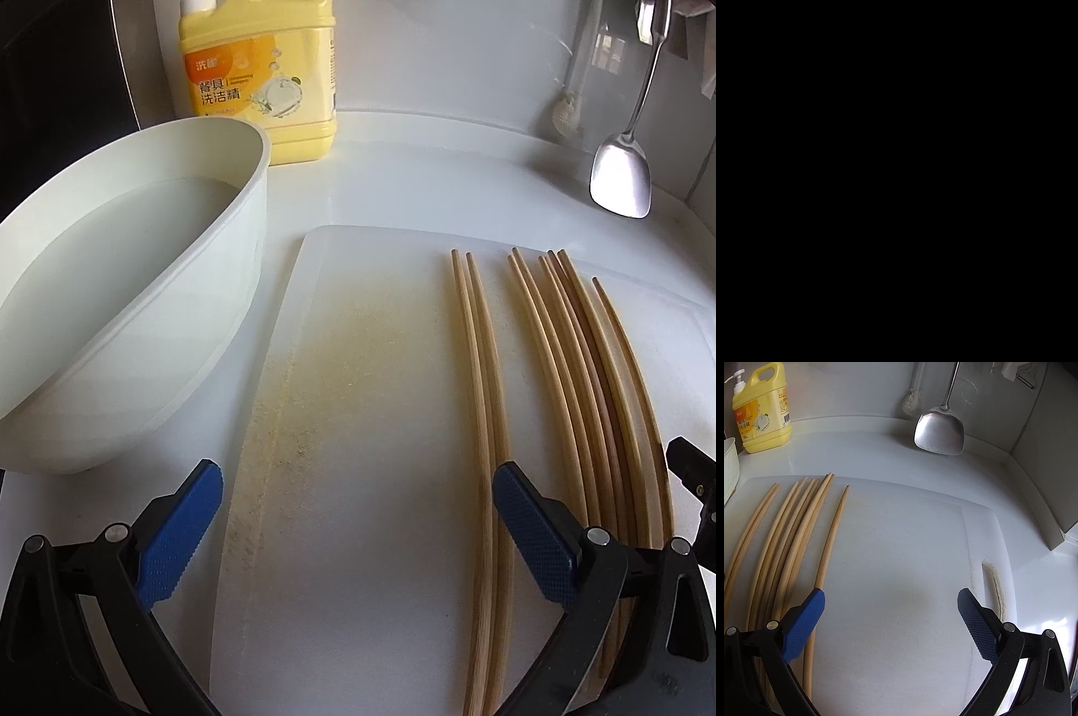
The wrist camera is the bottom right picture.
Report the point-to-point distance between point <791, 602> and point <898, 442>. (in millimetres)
324 mm
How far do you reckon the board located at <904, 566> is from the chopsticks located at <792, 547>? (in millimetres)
99 mm
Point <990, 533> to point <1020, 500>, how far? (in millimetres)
176 mm
